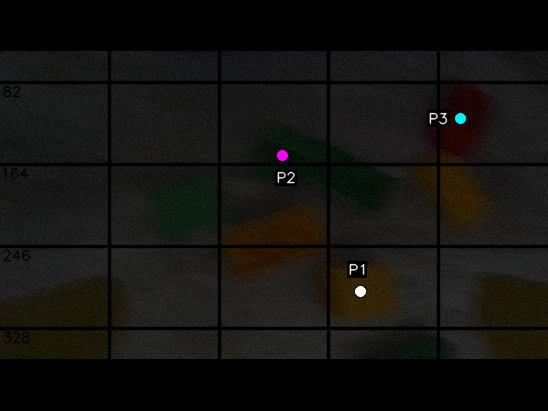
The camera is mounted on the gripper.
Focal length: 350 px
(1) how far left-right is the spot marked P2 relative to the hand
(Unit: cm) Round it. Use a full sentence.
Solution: The left/right displacement of the spot marked P2 relative to the tool tip is 1 centimetre to the left.
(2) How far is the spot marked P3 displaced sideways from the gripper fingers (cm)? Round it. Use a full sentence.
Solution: The off-center distance of the spot marked P3 from the gripper centerline is 13 centimetres to the right.
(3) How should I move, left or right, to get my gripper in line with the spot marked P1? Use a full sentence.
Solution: Relative to the gripper, the spot marked P1 is on the right.
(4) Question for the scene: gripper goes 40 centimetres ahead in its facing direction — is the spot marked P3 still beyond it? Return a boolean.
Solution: False
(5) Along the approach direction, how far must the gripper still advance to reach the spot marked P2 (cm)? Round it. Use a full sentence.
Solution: The remaining forward travel before the fingers are even with the spot marked P2 is 15 centimetres.
